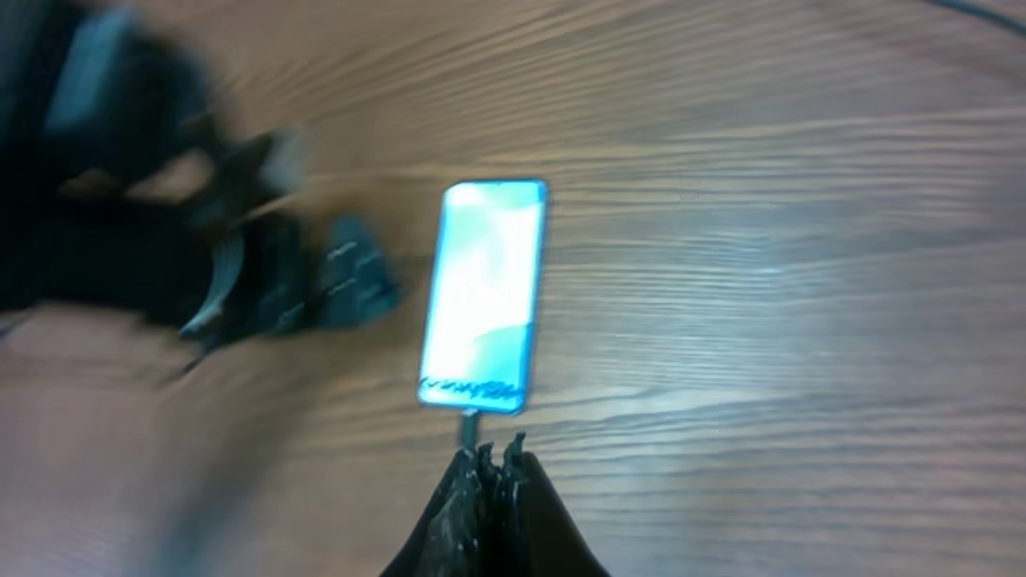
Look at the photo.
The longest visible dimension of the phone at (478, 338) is 6.2 inches.
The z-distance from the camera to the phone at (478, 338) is 13.8 inches.
